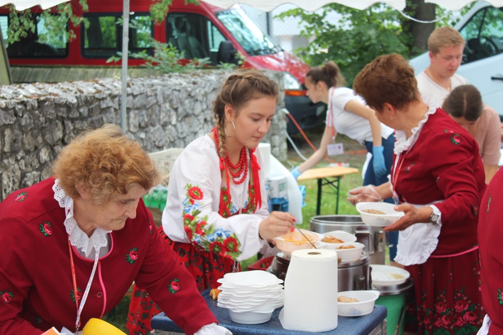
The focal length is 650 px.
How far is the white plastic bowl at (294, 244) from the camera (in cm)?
258.6
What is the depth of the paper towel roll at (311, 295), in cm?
213.1
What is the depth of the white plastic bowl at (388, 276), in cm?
304.7
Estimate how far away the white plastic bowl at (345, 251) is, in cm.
265.6
